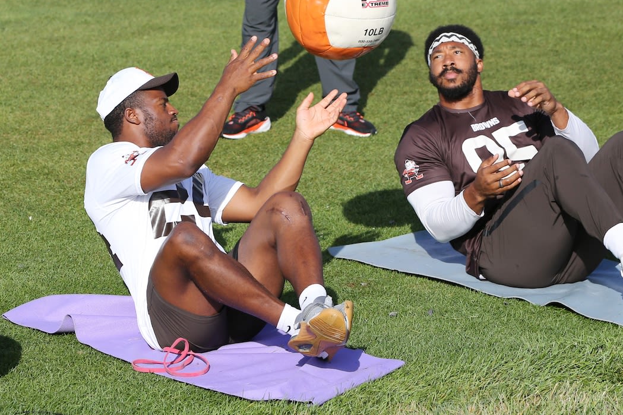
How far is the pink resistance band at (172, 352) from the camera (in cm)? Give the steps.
Opposite edges: (132, 361), (209, 370)
Real size: about 37.5 cm
Size in the image = sqrt((209 - 132)^2 + (370 - 361)^2) = 78 px
Focal length: about 1750 px
Depth = focal length * real size / size in the image = 1750 * 37.5 / 78 = 841.3 cm
